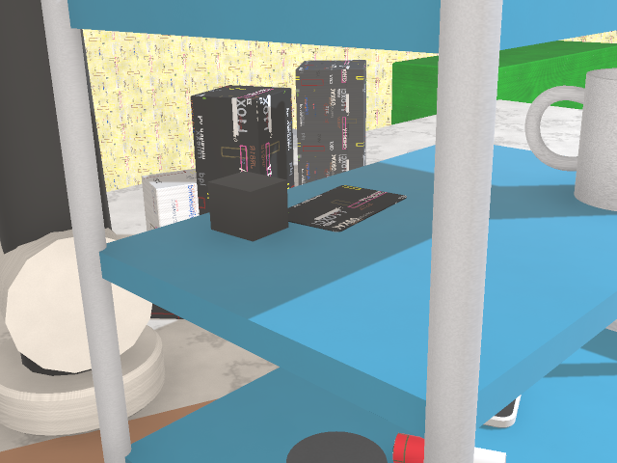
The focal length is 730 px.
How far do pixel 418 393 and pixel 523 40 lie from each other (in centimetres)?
12.9

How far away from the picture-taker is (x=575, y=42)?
2.368 meters

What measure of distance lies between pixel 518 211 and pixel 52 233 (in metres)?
0.304

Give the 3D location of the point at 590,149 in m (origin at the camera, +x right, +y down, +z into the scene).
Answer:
(0.180, -0.053, 0.470)

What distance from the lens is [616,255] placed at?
1.298 ft

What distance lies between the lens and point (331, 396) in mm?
525

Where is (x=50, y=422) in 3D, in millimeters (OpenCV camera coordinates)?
(-178, 131, 506)

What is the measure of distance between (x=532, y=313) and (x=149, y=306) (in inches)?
11.32

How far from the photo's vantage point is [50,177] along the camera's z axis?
18.82 inches

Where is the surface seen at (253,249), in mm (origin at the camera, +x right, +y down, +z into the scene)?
(-31, 10, 416)

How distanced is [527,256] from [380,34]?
20.0cm

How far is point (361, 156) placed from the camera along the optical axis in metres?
0.755

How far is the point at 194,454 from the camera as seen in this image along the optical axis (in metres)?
0.466

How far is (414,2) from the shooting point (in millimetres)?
227

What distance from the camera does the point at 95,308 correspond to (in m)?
0.427

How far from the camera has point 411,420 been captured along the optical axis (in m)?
0.275
